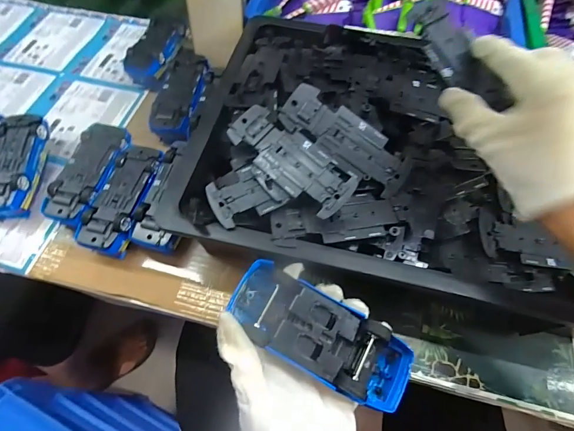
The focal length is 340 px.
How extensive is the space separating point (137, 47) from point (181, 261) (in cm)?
33.4

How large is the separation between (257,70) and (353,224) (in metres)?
0.213

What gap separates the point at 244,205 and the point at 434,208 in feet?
0.574

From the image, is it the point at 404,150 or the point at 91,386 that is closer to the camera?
the point at 404,150

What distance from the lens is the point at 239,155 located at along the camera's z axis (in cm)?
33.2

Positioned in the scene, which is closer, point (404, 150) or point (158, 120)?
point (404, 150)

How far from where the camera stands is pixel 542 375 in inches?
12.91

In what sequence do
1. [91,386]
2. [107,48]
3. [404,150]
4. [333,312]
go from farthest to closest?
[91,386] → [107,48] → [404,150] → [333,312]

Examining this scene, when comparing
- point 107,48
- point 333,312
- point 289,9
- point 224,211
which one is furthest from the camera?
point 107,48

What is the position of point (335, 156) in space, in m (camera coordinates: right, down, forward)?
(0.044, -0.053, 0.308)

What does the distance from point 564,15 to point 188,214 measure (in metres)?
0.612

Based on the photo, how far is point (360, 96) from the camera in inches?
13.55

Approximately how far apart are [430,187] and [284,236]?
148mm

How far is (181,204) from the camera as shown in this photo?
310 millimetres

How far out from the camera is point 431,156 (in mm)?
332

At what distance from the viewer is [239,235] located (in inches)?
11.78

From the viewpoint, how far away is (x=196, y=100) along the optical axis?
0.445 metres

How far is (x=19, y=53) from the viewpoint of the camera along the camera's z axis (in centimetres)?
56.0

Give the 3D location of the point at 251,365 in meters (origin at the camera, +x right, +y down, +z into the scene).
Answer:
(-0.022, 0.091, 0.208)

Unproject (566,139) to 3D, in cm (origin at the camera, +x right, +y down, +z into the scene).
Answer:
(16.6, -4.5, 20.3)

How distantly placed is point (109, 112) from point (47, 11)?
312mm

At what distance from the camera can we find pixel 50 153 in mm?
448
